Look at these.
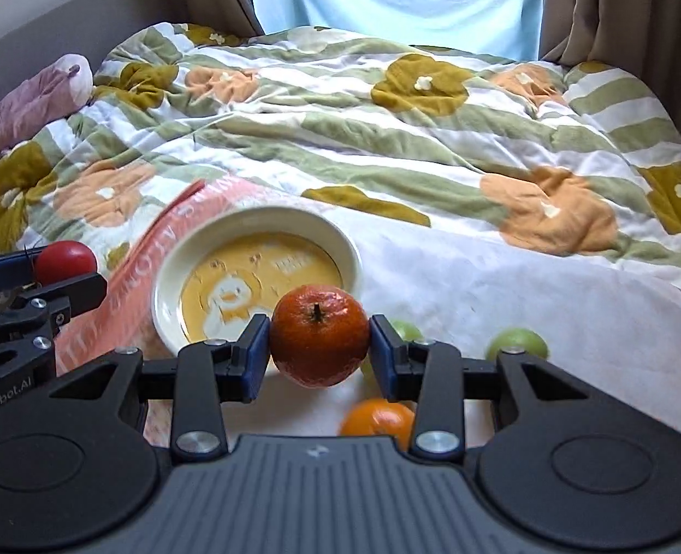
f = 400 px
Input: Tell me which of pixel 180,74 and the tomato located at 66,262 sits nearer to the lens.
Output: the tomato located at 66,262
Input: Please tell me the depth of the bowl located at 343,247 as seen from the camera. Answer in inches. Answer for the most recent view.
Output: 15.3 inches
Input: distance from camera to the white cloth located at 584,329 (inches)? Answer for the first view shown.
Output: 13.3 inches
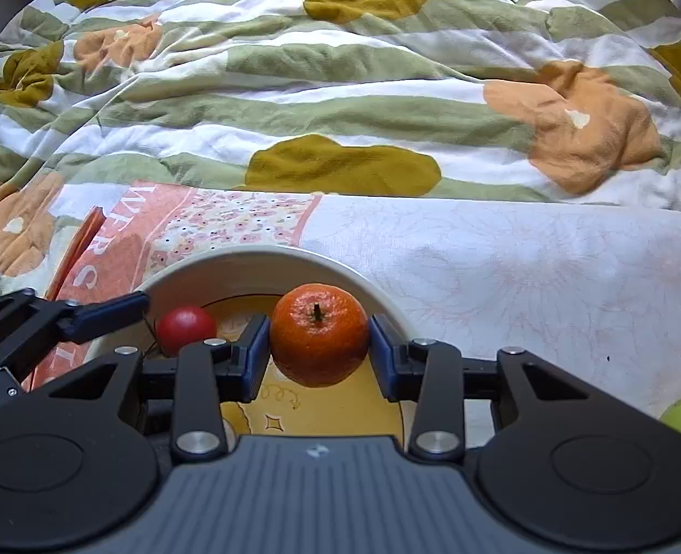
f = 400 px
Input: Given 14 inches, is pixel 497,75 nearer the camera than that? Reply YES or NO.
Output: NO
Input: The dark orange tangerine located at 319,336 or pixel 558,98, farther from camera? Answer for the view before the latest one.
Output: pixel 558,98
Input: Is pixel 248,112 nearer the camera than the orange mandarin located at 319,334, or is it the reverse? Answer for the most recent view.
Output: the orange mandarin located at 319,334
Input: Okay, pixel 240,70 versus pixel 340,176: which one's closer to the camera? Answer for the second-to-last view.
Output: pixel 340,176
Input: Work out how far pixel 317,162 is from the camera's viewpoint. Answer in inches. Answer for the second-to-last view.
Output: 33.0 inches
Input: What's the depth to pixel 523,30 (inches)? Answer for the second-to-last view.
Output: 45.9 inches
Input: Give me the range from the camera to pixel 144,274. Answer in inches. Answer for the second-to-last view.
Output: 16.5 inches
